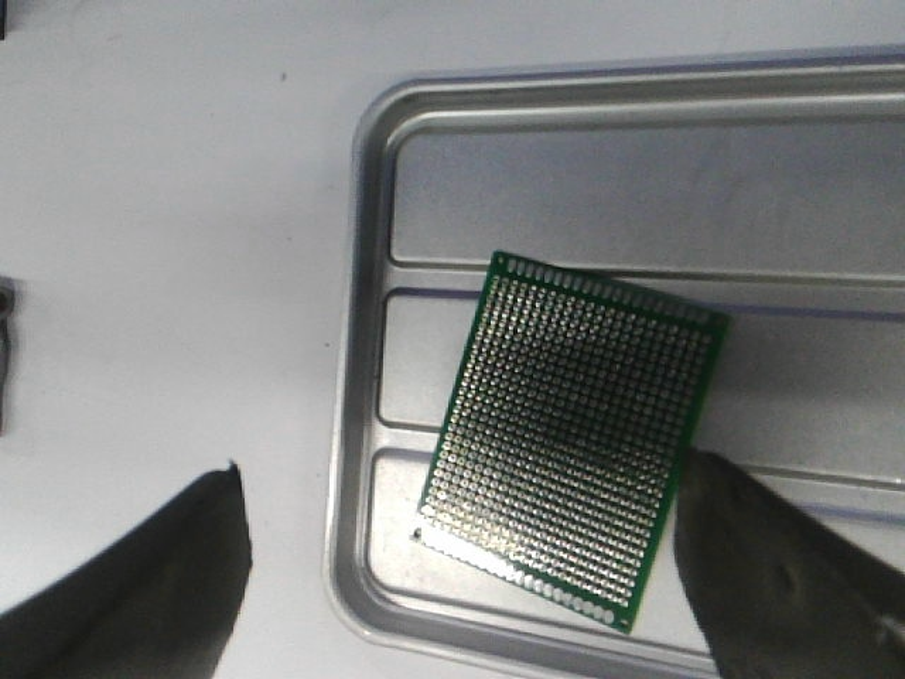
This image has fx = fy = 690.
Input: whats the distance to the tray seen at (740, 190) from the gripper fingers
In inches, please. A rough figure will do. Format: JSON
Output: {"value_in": 4}
